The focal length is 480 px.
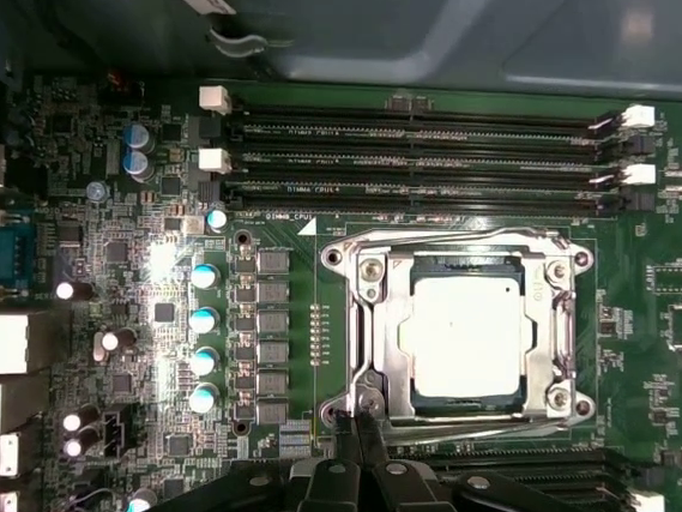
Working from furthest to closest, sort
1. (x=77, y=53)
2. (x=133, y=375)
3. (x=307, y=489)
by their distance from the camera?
(x=133, y=375), (x=77, y=53), (x=307, y=489)

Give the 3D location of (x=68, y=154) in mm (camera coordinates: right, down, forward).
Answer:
(-96, -36, 165)

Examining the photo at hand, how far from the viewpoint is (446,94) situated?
0.181 metres

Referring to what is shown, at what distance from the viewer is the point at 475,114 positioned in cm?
18.1

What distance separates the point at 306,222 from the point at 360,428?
0.242ft

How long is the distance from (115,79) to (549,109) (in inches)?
6.15

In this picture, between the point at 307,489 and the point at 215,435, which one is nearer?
the point at 307,489

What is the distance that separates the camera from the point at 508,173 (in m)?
0.181

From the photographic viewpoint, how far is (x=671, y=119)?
0.632 ft

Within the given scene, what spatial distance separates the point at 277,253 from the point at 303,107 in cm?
5.5

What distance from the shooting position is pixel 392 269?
0.169 metres

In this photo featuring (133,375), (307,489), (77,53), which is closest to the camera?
(307,489)

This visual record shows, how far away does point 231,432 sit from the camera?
166mm

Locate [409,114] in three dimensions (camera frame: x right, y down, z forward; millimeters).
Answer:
(25, -52, 178)

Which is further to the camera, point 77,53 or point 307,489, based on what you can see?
point 77,53

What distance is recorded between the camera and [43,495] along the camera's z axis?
0.514 feet

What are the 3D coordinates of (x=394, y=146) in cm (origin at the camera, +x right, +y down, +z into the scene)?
(2.0, -4.0, 17.7)

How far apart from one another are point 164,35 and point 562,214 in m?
0.153

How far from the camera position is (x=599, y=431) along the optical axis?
0.182 metres

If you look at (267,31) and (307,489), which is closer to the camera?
(307,489)

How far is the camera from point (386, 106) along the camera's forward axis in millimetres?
178

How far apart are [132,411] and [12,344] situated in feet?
0.155

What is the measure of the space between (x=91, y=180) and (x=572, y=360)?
18.5 centimetres
